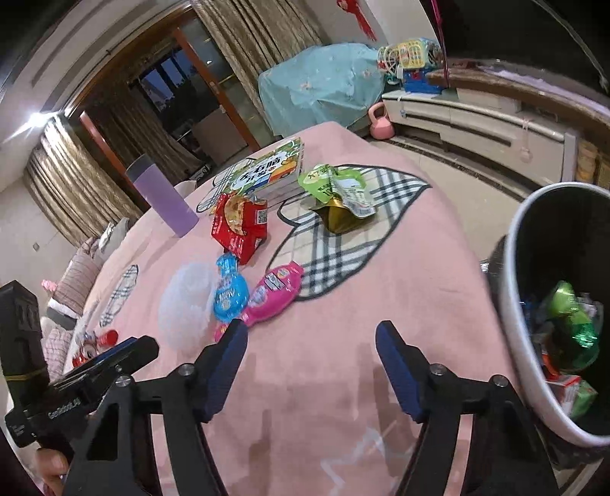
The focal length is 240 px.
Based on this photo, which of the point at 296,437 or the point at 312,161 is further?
the point at 312,161

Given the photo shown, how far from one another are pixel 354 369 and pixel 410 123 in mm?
1438

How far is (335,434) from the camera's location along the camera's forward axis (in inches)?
4.38

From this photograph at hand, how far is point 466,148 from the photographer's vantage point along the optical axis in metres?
0.837

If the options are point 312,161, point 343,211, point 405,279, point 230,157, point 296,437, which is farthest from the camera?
point 230,157

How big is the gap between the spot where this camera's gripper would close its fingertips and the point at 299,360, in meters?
0.044

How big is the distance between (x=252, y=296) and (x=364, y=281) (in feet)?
0.323

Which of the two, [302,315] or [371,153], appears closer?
[302,315]

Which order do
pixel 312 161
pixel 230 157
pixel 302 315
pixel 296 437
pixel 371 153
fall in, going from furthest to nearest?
pixel 230 157, pixel 312 161, pixel 371 153, pixel 302 315, pixel 296 437

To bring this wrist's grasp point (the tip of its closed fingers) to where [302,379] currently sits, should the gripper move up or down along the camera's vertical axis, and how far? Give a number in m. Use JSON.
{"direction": "down", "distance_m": 0.043}

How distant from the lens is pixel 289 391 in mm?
143

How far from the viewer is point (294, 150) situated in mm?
379

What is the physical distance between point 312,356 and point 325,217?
12.7 centimetres

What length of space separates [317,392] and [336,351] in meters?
0.030

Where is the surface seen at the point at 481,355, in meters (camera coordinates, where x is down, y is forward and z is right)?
(0.051, 0.097, 0.095)

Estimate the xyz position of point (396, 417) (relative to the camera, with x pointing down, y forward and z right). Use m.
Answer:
(0.085, 0.103, 0.048)

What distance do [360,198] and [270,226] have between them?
0.120 meters

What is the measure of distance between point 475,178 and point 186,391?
1.152m

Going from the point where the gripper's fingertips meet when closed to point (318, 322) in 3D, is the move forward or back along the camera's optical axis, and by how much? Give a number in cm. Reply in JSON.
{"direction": "forward", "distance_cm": 4.2}

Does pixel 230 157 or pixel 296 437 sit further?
pixel 230 157

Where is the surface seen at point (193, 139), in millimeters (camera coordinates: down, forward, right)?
(-1775, 2760, -1655)

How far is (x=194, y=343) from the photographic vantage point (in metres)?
0.195

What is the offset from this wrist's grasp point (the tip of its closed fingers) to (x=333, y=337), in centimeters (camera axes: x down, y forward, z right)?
(1.5, 2.8, 1.6)

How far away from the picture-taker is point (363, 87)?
1151 millimetres

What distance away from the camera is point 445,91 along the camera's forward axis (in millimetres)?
799

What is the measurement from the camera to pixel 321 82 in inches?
47.39

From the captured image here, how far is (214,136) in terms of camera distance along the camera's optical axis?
2.780 metres
